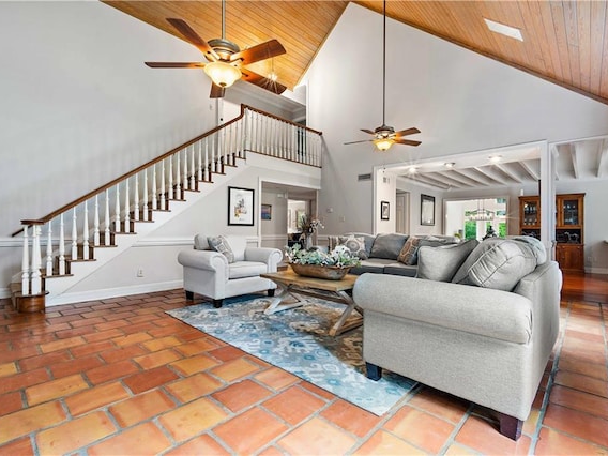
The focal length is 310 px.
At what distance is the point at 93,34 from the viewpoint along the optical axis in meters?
5.15

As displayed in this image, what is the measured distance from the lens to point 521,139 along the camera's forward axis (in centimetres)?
471

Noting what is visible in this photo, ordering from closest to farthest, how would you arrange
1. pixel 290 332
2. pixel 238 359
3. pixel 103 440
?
pixel 103 440 < pixel 238 359 < pixel 290 332

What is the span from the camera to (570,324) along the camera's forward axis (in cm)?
319

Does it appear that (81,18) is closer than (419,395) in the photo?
No

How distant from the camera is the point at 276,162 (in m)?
6.57

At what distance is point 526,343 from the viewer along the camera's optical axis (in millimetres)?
1373

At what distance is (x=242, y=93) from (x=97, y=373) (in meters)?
7.15

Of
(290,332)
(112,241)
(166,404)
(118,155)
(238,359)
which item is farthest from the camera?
(118,155)

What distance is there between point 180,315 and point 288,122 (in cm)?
484

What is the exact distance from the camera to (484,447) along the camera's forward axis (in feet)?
4.57

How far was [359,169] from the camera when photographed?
681cm

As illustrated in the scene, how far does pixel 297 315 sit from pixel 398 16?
225 inches

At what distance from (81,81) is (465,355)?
6.30 metres

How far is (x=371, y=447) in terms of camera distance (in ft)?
4.58

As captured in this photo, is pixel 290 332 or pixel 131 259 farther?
pixel 131 259

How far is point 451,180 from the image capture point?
8476 mm

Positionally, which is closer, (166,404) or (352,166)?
(166,404)

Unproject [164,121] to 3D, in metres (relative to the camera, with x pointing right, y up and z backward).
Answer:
(-2.66, 2.04, -6.04)

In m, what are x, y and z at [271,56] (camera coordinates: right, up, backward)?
(-0.30, 1.63, -2.97)

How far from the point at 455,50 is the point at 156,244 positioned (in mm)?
5874

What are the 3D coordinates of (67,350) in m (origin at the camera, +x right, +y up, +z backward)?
(-1.87, -0.97, -2.53)

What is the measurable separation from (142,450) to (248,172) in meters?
5.15
